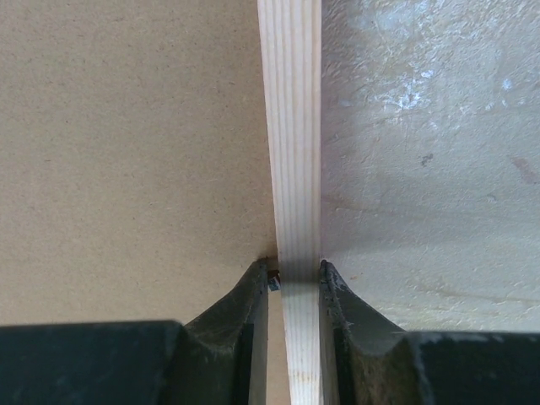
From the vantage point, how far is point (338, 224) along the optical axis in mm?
145

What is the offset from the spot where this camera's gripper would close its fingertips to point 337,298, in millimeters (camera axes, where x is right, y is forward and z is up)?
(8, -48, 2)

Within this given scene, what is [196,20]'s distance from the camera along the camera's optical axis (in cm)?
10.5

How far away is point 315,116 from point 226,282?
3.65 inches

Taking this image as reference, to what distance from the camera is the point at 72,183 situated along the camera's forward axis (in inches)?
5.71

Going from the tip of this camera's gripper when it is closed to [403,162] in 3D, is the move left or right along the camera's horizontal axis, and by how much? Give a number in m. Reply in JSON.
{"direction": "right", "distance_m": 0.037}

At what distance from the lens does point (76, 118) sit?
0.129m

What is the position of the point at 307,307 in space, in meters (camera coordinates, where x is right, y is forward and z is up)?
(0.016, 0.150, -0.043)

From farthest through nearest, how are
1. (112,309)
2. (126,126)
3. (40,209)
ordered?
(112,309) > (40,209) > (126,126)

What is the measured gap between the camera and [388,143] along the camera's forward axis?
0.403 ft

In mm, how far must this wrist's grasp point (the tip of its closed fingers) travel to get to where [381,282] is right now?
42

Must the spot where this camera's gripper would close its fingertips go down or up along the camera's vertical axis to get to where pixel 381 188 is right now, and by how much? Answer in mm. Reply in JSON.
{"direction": "up", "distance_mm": 33}

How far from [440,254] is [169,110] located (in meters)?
0.119

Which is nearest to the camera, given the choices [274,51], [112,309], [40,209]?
[274,51]

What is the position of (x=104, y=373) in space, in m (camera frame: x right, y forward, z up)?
(-0.014, 0.032, -0.014)

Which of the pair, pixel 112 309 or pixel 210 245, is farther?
pixel 112 309

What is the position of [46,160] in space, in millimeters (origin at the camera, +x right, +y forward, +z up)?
(-81, 140, 15)

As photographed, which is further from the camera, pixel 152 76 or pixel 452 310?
pixel 452 310

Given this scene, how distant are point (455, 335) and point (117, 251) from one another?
0.157 metres

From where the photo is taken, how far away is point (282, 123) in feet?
0.364

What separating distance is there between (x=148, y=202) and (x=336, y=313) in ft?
0.296

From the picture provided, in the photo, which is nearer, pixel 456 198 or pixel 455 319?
pixel 456 198

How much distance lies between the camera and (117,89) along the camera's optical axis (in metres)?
0.120

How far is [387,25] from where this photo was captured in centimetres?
10.3

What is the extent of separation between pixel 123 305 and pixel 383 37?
0.546 feet

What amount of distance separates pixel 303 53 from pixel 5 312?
0.672 ft

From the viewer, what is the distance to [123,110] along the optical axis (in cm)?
12.5
